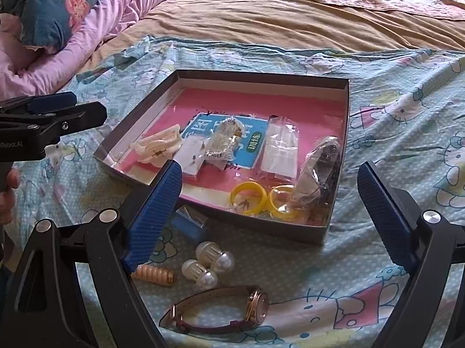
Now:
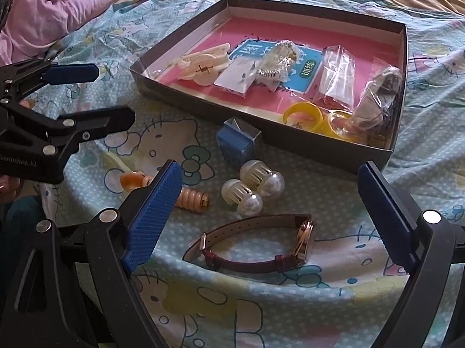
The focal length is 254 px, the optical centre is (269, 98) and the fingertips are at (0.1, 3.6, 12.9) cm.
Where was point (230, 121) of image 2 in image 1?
[181, 210]
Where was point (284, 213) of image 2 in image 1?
[238, 284]
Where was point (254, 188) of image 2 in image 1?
[208, 266]
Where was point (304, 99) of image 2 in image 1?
[248, 178]
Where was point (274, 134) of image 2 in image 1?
[222, 216]
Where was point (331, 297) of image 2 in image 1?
out of view
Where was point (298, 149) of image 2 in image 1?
[247, 225]
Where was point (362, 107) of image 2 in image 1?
[301, 182]
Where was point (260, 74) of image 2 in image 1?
[208, 155]
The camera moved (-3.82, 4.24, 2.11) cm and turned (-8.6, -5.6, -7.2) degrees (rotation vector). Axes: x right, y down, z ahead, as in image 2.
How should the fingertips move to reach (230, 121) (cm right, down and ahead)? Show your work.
Match in image 1: (181, 210)
Lens distortion: too large to triangulate
Estimated depth ~ 20.9 cm
Right of the camera = (x - centre x) * depth / focal length = (230 - 269) * 20.9 / 254 = -3.2 cm
Down from the camera = (y - centre y) * depth / focal length = (121 - 98) * 20.9 / 254 = 1.9 cm
From the fingertips = (right, down, depth) - fingertips = (-3.2, 1.9, 20.9) - (0.1, 3.6, 12.9) = (-3.3, -1.7, 8.0) cm
Would the fingertips close on that exact spot? no
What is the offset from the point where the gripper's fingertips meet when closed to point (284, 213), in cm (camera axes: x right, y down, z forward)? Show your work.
Match in image 1: (238, 284)
Lens distortion: too large to triangulate
Estimated depth ~ 17.2 cm
Right of the camera ~ 1.1 cm
Down from the camera ~ 8.5 cm
From the fingertips = (right, down, depth) - fingertips = (1.1, 8.5, 17.2) - (0.1, 3.6, 12.9) = (1.0, 4.9, 4.3) cm
Would the fingertips close on that exact spot? no
